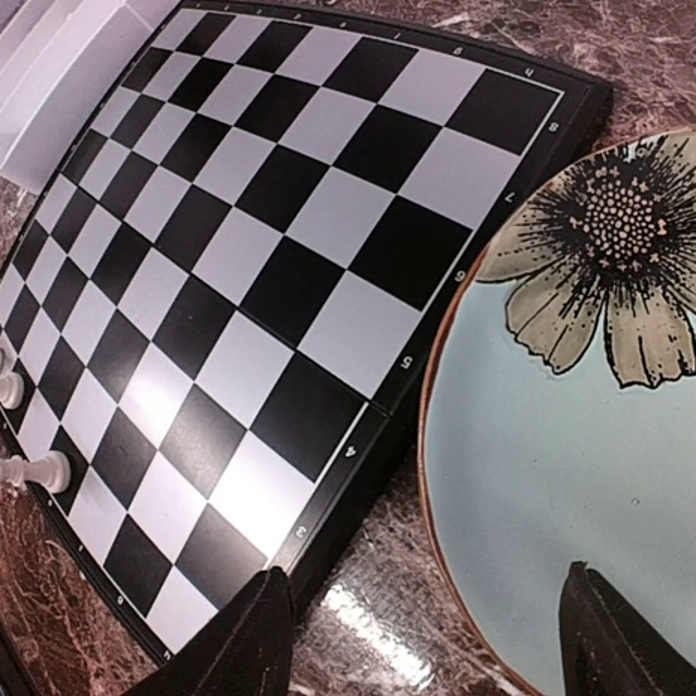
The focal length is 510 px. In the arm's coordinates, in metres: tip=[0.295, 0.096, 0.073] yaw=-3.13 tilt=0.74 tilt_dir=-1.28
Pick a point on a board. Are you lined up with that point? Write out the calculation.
Board: pixel (244, 253)
Spot straight below the gripper: (466, 562)
Gap right in the picture ≈ -0.084 m
Gap up in the picture ≈ 0.106 m
Picture right, in the arm's axes = (cos(yaw), sin(yaw)) = (cos(-3.13), sin(-3.13)) = (-1.000, -0.012)
Picture up, in the arm's axes = (-sin(yaw), cos(yaw)) = (0.012, -1.000)
Move = gap right × picture right + gap up × picture up = -0.084 × (-1.000, -0.012) + 0.106 × (0.012, -1.000) = (0.085, -0.105) m
Target = tip + move = (0.295, 0.096) + (0.085, -0.105) = (0.380, -0.009) m
Length of the move = √(0.085² + (-0.105)²) = 0.135 m
Lined up (within 0.02 m)? 0.135 ≥ 0.02, so no
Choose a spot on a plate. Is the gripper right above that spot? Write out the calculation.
Plate: pixel (669, 397)
Spot straight below the gripper: (466, 562)
Gap right in the picture ≈ 0.061 m
Gap up in the picture ≈ 0.046 m
Picture right, in the arm's axes = (cos(yaw), sin(yaw)) = (cos(-3.13), sin(-3.13)) = (-1.000, -0.012)
Picture up, in the arm's axes = (-sin(yaw), cos(yaw)) = (0.012, -1.000)
Move = gap right × picture right + gap up × picture up = 0.061 × (-1.000, -0.012) + 0.046 × (0.012, -1.000) = (-0.060, -0.047) m
Target = tip + move = (0.295, 0.096) + (-0.060, -0.047) = (0.235, 0.049) m
Length of the move = √((-0.060)² + (-0.047)²) = 0.076 m
Lined up (within 0.02 m)? 0.076 ≥ 0.02, so no
